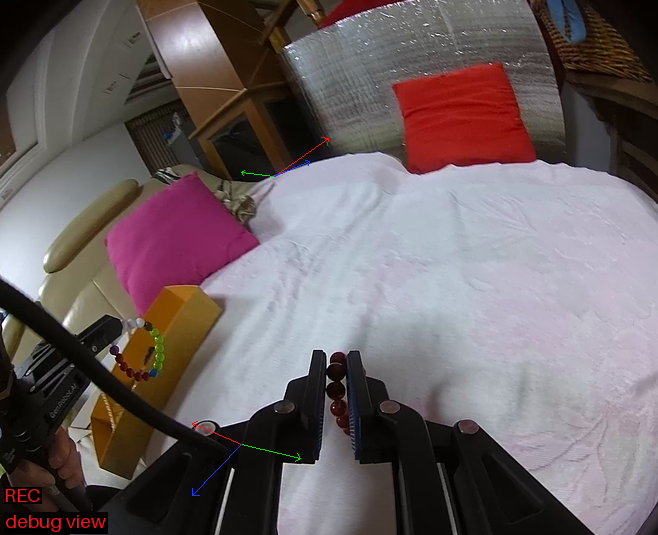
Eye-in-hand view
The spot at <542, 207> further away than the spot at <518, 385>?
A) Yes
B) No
A) Yes
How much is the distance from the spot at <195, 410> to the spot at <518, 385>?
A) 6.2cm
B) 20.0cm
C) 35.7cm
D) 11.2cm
C) 35.7cm
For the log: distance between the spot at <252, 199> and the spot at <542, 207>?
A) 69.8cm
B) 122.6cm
A) 69.8cm
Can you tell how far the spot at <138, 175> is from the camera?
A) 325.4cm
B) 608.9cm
A) 325.4cm
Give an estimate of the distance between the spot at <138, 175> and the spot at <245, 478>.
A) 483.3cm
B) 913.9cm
A) 483.3cm
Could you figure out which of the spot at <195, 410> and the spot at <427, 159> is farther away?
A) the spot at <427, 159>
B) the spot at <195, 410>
A) the spot at <427, 159>
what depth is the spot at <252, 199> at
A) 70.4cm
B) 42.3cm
A) 70.4cm
